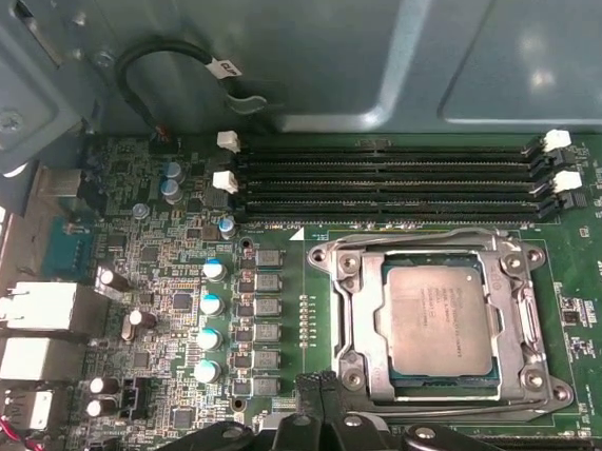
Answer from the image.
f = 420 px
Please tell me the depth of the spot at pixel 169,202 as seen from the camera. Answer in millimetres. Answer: About 192 millimetres from the camera.
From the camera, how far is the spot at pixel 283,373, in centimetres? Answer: It's 16.7 centimetres away.
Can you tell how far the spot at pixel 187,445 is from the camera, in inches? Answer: Roughly 3.6 inches from the viewpoint.
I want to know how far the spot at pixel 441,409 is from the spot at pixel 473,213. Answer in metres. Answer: Best guess: 0.085 metres.
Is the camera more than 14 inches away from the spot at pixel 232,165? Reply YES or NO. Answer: NO.
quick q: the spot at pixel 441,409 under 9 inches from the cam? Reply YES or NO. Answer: YES.
